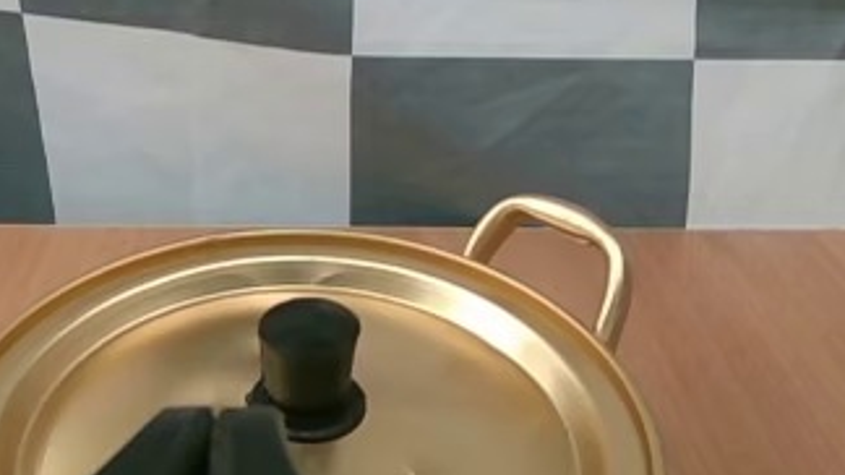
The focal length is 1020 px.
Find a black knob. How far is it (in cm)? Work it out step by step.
Pixel: (306, 335)
Edges: (306, 298), (306, 442)
Span in pixels = 442 - 298 = 144 px
Physical span ≈ 3.3 cm
Distance = focal length × physical span / span in pixels = 1020 × 3.3 / 144 = 23.4 cm
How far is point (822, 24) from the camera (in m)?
0.454
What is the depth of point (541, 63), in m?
0.453
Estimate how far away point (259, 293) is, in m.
0.304
